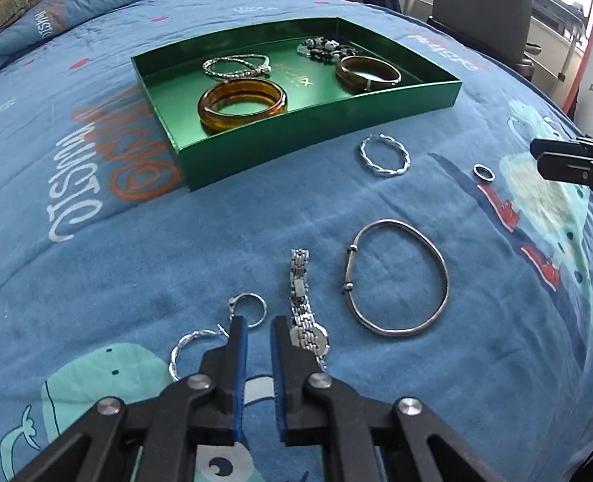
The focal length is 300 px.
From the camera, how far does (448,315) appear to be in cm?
15.5

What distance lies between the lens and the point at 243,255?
16.2 cm

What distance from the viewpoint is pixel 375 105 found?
21.3cm

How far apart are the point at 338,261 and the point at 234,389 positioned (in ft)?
0.343

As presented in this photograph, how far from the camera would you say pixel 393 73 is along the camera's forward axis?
0.924 feet

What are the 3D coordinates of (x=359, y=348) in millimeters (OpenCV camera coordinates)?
(34, 55, 144)

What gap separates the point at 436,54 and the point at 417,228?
1.281 feet

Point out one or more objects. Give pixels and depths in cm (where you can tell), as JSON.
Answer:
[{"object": "chain bracelet", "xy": [235, 66]}, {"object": "green tray", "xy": [310, 124], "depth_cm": 19.3}, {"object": "watch", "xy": [306, 307], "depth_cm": 15.1}, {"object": "bead bracelet", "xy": [322, 48]}, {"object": "hoop earring", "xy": [191, 350]}, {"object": "twisted silver hoop", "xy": [385, 155]}]

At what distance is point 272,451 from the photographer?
0.114 m

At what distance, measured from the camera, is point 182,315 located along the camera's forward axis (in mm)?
143

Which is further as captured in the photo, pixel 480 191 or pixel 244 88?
pixel 244 88

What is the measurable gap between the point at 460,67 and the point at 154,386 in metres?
0.531

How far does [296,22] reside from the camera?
0.321 metres

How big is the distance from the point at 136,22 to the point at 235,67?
0.516 m

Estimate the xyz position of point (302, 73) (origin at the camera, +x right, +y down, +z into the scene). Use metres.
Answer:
(0.011, -0.175, 0.275)

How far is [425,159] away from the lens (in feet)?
0.695

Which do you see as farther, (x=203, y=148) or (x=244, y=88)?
(x=244, y=88)

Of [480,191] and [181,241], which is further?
[480,191]
